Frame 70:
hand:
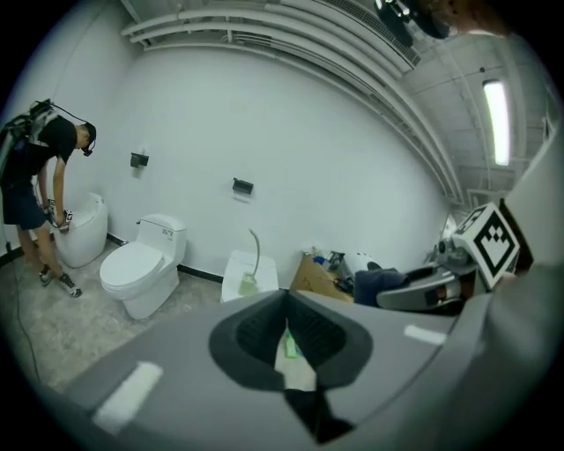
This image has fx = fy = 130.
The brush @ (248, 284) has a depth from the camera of 28.1 inches.
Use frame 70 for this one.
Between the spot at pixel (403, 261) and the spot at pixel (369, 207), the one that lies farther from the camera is the spot at pixel (403, 261).
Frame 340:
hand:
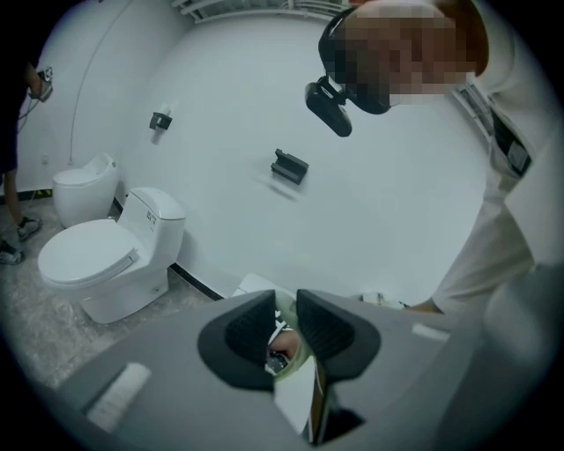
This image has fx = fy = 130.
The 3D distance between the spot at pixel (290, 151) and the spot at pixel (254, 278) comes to 27.3 inches.
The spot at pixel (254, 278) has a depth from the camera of 25.2 inches.
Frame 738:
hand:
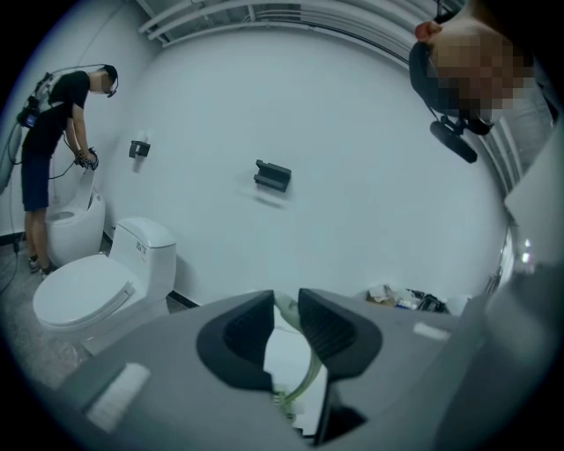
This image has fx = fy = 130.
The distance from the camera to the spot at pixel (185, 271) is 29.9 inches.
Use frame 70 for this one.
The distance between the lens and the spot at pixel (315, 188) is 50.9 inches.
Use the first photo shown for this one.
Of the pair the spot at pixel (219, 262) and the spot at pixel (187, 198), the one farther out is the spot at pixel (219, 262).
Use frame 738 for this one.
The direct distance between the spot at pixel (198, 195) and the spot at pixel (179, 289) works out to 28.3 inches.
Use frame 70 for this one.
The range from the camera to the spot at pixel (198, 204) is 43.9 inches.
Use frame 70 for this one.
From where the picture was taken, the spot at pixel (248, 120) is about 40.3 inches away.
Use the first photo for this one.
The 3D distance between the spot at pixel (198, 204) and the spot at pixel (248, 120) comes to 36.3 inches.
